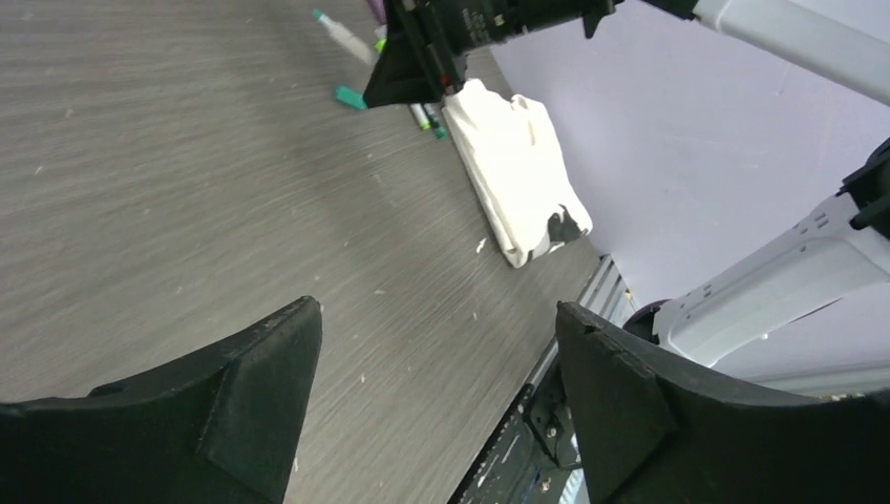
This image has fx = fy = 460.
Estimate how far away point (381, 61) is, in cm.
37.3
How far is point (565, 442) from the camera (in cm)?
49.7
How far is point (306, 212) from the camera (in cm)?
36.7
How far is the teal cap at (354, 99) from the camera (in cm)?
44.6
